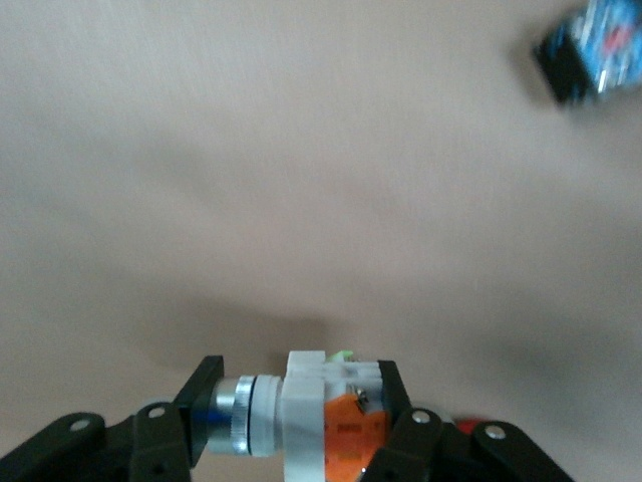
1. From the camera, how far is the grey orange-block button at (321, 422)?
11.8 centimeters from the camera.
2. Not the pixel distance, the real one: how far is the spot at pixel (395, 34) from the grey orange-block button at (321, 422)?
Roughly 16.0 centimeters in a straight line.
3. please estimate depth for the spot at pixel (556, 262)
The camera is 19.2 centimeters from the spot at pixel (556, 262).
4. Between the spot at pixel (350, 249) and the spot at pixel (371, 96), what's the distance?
Close to 7.0 centimeters.
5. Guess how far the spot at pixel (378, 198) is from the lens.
Looks like 18.3 centimeters.
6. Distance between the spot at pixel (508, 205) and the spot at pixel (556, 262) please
Just about 3.9 centimeters.
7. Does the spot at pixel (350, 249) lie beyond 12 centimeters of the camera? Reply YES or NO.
YES.
